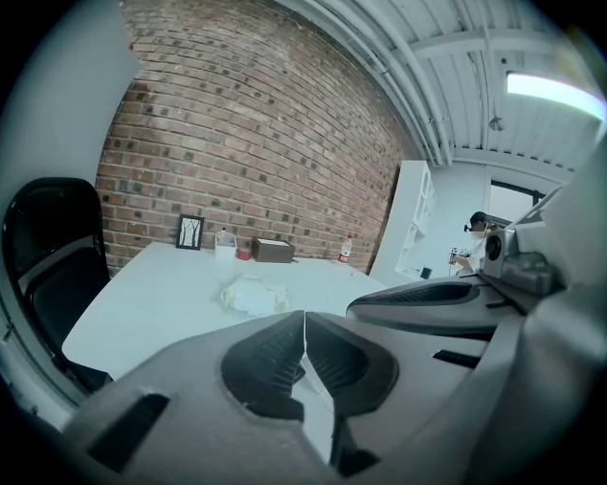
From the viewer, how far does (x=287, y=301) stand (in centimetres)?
37.9

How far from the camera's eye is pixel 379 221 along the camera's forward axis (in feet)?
4.559

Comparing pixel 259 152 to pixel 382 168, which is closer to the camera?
pixel 259 152

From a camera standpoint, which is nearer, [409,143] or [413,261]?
[409,143]

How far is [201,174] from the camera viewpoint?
0.525m

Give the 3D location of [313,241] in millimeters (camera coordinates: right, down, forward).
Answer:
(69, -7, 985)

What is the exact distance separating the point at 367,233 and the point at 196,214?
52.45 inches

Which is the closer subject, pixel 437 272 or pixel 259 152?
pixel 259 152

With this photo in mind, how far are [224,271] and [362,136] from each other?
1.304m

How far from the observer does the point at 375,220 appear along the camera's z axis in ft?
4.418

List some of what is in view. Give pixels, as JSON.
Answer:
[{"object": "distant person", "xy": [473, 232]}]

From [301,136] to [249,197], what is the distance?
1.504 ft

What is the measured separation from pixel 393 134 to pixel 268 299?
6.141ft

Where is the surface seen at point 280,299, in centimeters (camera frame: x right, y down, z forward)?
(-6.0, 14.8, 35.4)

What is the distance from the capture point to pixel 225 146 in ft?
1.770

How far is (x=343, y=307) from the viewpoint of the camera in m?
0.488

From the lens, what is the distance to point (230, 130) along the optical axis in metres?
0.522

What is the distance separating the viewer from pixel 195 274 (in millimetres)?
409
